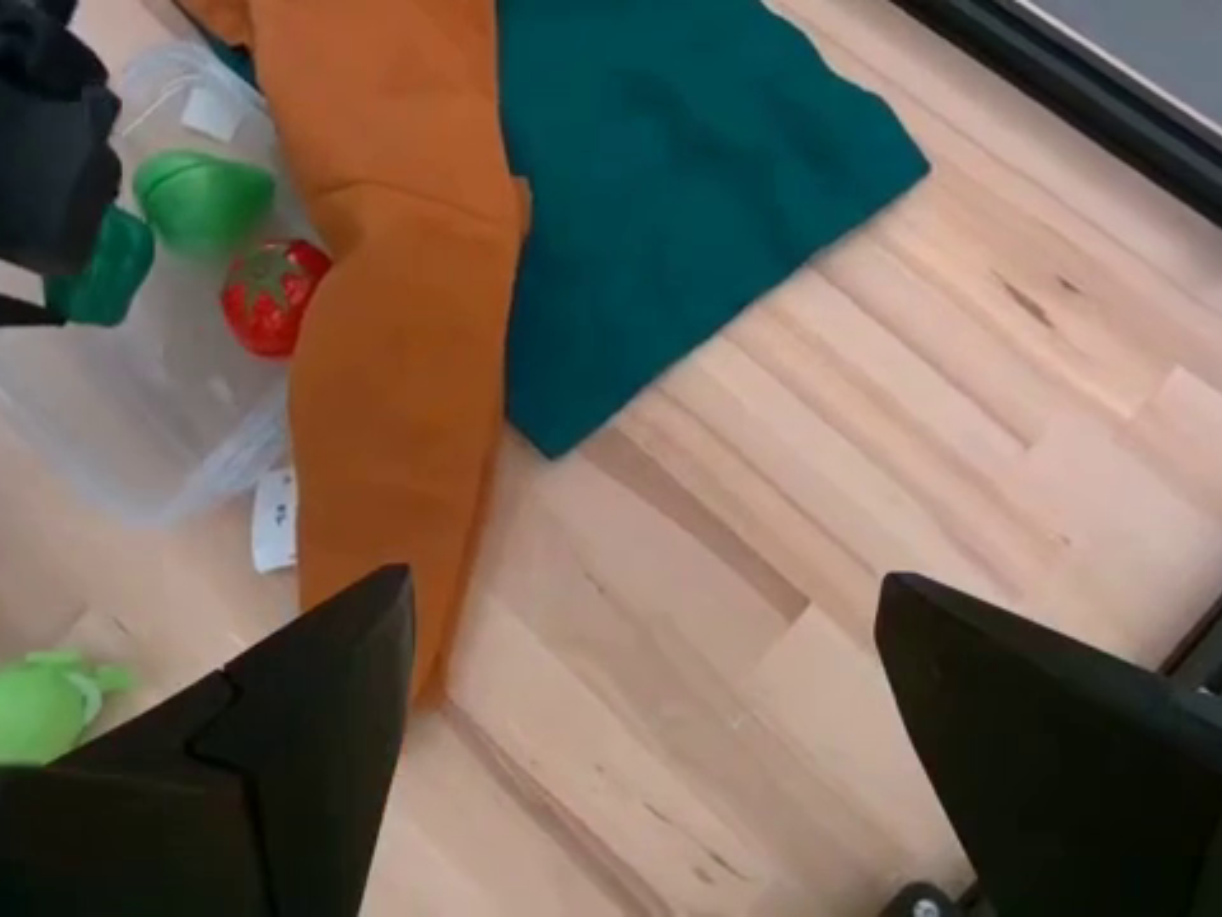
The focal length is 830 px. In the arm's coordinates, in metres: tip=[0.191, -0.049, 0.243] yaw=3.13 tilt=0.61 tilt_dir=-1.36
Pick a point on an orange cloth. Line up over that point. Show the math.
Orange cloth: pixel (375, 64)
Where the gripper would land: (678, 647)
Error right in the picture ≈ -0.131 m
Error up in the picture ≈ 0.265 m
Picture right, in the arm's axes = (cos(yaw), sin(yaw)) = (cos(3.13), sin(3.13)) = (-1.000, 0.012)
Picture up, in the arm's axes = (-sin(yaw), cos(yaw)) = (-0.012, -1.000)
Move = error right × picture right + error up × picture up = -0.131 × (-1.000, 0.012) + 0.265 × (-0.012, -1.000) = (0.128, -0.267) m
New position = tip + move = (0.191, -0.049) + (0.128, -0.267) = (0.319, -0.316) m
Length of the move = √(0.128² + (-0.267)²) = 0.296 m
Lined up to begin with (within 0.02 m)? 0.296 ≥ 0.02, so no
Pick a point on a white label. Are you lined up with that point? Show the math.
White label: pixel (268, 500)
Where the gripper would land: (678, 647)
Error right in the picture ≈ -0.187 m
Error up in the picture ≈ 0.067 m
Picture right, in the arm's axes = (cos(yaw), sin(yaw)) = (cos(3.13), sin(3.13)) = (-1.000, 0.012)
Picture up, in the arm's axes = (-sin(yaw), cos(yaw)) = (-0.012, -1.000)
Move = error right × picture right + error up × picture up = -0.187 × (-1.000, 0.012) + 0.067 × (-0.012, -1.000) = (0.186, -0.069) m
New position = tip + move = (0.191, -0.049) + (0.186, -0.069) = (0.377, -0.118) m
Length of the move = √(0.186² + (-0.069)²) = 0.198 m
Lined up (within 0.02 m)? 0.198 ≥ 0.02, so no
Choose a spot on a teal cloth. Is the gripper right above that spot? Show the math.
Teal cloth: pixel (703, 156)
Where the gripper would land: (678, 647)
Error right in the picture ≈ 0.019 m
Error up in the picture ≈ 0.229 m
Picture right, in the arm's axes = (cos(yaw), sin(yaw)) = (cos(3.13), sin(3.13)) = (-1.000, 0.012)
Picture up, in the arm's axes = (-sin(yaw), cos(yaw)) = (-0.012, -1.000)
Move = error right × picture right + error up × picture up = 0.019 × (-1.000, 0.012) + 0.229 × (-0.012, -1.000) = (-0.022, -0.229) m
New position = tip + move = (0.191, -0.049) + (-0.022, -0.229) = (0.169, -0.278) m
Length of the move = √((-0.022)² + (-0.229)²) = 0.230 m
Lined up (within 0.02 m)? 0.230 ≥ 0.02, so no
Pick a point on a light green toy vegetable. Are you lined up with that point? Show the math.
Light green toy vegetable: pixel (14, 717)
Where the gripper would land: (678, 647)
Error right in the picture ≈ -0.273 m
Error up in the picture ≈ -0.029 m
Picture right, in the arm's axes = (cos(yaw), sin(yaw)) = (cos(3.13), sin(3.13)) = (-1.000, 0.012)
Picture up, in the arm's axes = (-sin(yaw), cos(yaw)) = (-0.012, -1.000)
Move = error right × picture right + error up × picture up = -0.273 × (-1.000, 0.012) + (-0.029) × (-0.012, -1.000) = (0.273, 0.026) m
New position = tip + move = (0.191, -0.049) + (0.273, 0.026) = (0.464, -0.023) m
Length of the move = √(0.273² + 0.026²) = 0.274 m
Lined up (within 0.02 m)? 0.274 ≥ 0.02, so no
